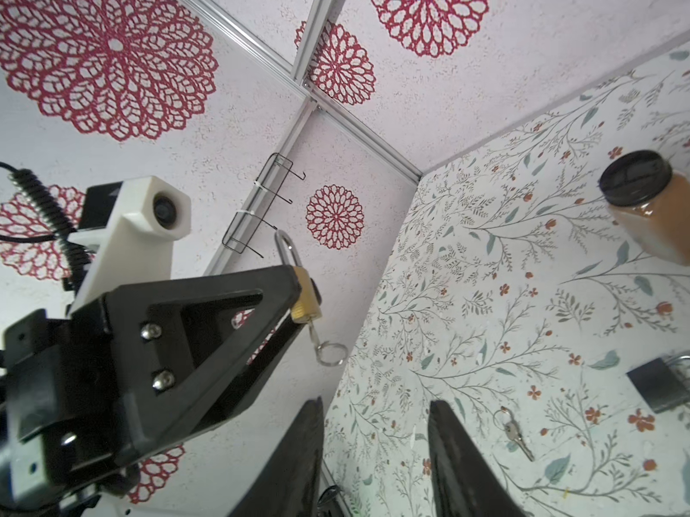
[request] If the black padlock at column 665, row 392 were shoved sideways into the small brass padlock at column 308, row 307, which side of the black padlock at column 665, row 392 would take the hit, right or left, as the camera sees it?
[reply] Left
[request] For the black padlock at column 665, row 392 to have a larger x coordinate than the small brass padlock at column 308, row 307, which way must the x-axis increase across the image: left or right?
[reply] Right
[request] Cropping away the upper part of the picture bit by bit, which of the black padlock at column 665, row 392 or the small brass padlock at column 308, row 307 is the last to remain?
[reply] The black padlock
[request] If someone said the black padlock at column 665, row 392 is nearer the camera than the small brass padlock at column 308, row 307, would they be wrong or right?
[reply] Wrong
